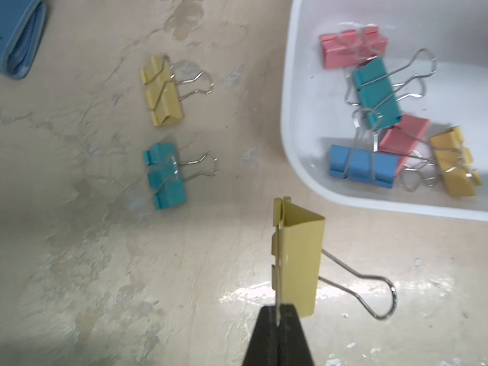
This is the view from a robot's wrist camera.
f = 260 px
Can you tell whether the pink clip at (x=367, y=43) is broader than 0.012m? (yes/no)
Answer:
Yes.
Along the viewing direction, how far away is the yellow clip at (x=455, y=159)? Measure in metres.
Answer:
Depth: 0.210m.
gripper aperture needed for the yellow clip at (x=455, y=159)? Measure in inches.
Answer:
About 1.1in, judging by the image.
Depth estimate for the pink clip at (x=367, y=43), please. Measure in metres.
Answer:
It's about 0.214m away.
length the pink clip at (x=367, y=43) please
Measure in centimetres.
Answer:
That's around 5.6cm.
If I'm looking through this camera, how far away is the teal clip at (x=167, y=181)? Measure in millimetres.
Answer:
The camera is 215mm from the teal clip at (x=167, y=181).
